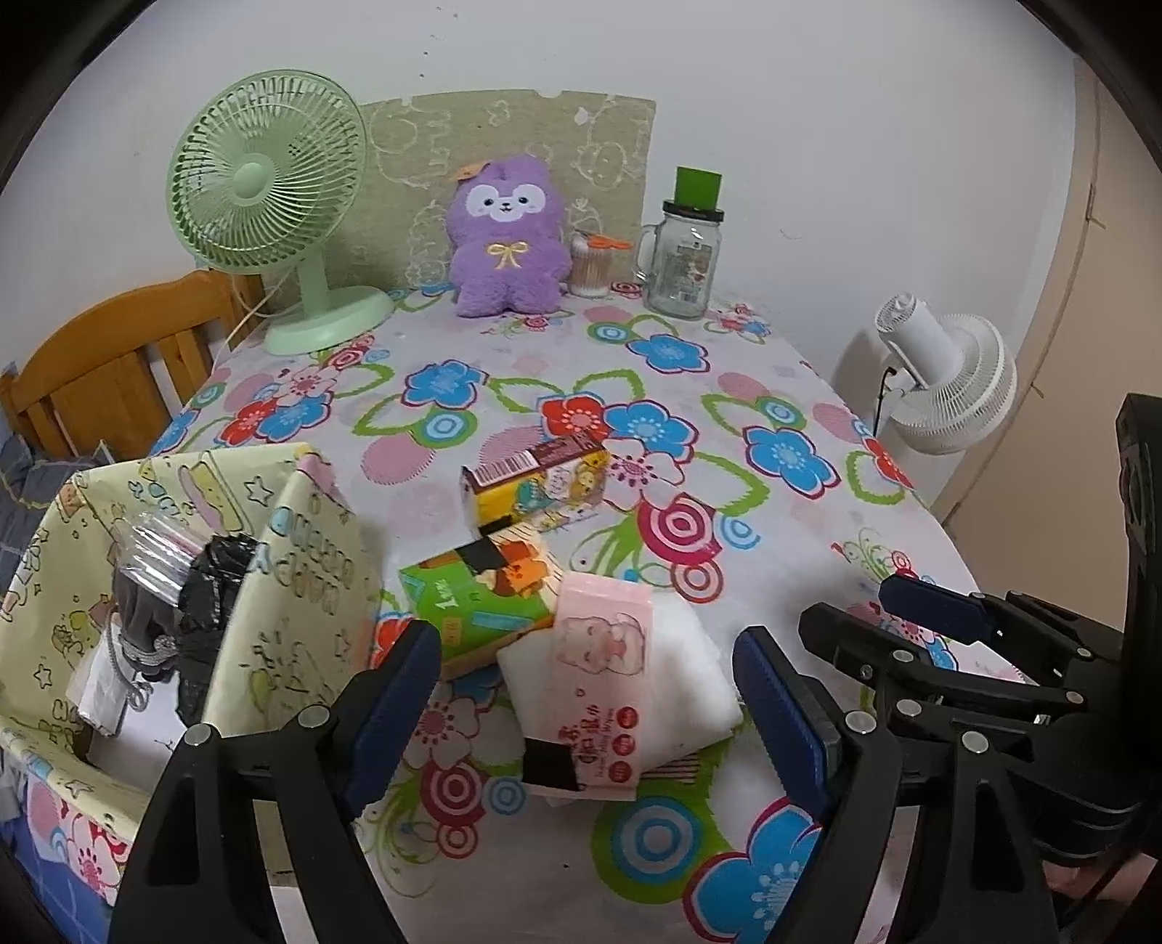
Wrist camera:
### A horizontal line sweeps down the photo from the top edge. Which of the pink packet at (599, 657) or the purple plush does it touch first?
the purple plush

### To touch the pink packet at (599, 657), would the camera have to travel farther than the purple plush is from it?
no

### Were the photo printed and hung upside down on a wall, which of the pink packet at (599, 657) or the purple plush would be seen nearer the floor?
the purple plush

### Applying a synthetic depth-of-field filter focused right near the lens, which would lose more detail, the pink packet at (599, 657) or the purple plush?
the purple plush

